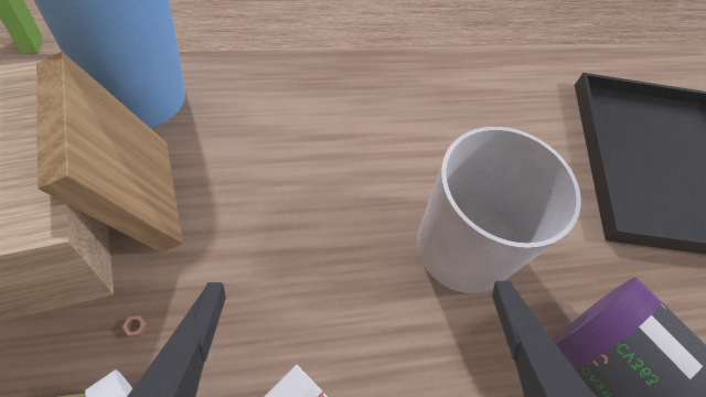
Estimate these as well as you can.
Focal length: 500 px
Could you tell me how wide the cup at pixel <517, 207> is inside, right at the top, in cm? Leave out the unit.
6.5
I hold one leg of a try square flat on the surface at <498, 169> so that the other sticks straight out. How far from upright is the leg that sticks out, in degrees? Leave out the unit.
86
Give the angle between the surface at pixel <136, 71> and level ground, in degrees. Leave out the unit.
88
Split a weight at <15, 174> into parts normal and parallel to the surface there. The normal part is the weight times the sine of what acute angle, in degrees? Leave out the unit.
90
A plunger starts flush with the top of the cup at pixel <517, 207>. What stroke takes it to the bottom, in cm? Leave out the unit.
6.6
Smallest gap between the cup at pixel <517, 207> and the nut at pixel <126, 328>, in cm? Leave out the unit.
15.6
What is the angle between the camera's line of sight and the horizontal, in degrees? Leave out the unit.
58
